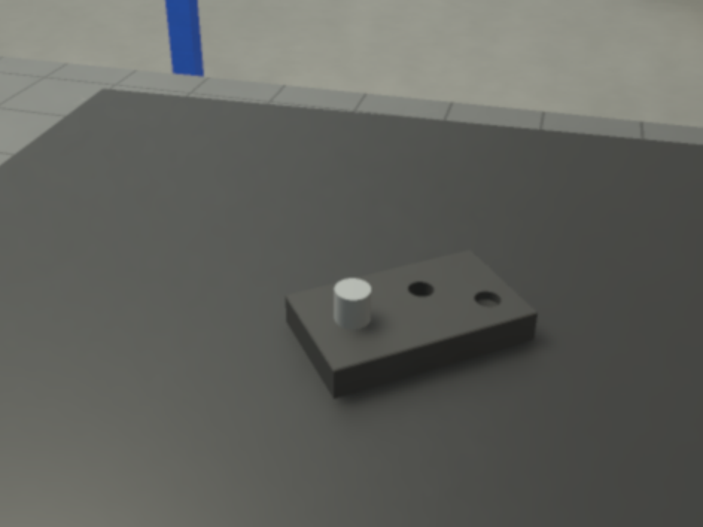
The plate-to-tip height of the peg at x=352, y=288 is 14 mm.
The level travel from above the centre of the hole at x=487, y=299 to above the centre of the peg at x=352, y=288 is 55 mm.
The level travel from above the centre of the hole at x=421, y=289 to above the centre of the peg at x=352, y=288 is 34 mm.
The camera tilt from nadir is 56 degrees.
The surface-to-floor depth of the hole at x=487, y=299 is 4 mm.
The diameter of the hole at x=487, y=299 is 11 mm.
